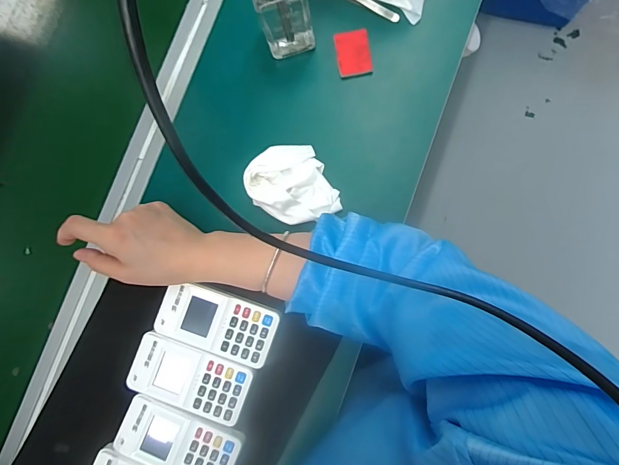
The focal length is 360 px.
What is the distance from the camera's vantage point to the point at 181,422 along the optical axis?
14.08 inches

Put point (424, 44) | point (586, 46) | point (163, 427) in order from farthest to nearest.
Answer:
point (586, 46) > point (424, 44) > point (163, 427)

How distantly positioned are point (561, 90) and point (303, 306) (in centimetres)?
128.9

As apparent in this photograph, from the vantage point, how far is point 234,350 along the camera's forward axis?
368 millimetres

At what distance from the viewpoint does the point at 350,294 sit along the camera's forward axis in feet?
1.059

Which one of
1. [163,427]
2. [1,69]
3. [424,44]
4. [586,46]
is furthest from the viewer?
[586,46]

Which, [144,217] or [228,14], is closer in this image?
[144,217]

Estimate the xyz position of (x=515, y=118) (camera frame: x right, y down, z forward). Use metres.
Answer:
(0.687, -0.377, 1.170)

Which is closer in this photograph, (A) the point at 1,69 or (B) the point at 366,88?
(B) the point at 366,88

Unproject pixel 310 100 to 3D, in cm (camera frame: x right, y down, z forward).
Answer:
(0.2, -15.5, 43.6)

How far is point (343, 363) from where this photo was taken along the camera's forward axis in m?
0.379

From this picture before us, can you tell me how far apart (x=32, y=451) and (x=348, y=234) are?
1.281 feet

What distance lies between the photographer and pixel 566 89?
117.7 centimetres

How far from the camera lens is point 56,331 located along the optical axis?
1.374 ft

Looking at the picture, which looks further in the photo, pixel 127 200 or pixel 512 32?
pixel 512 32

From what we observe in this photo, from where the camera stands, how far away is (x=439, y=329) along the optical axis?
0.847 feet

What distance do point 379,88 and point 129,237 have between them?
1.026ft

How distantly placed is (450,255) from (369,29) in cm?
29.8

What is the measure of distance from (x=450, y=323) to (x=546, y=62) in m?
1.277

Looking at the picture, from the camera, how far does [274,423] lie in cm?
36.3

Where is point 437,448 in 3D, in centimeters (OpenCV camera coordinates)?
(7.2, 12.1, 19.2)

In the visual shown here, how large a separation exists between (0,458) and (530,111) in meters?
1.426

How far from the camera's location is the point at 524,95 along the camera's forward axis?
114.1 cm
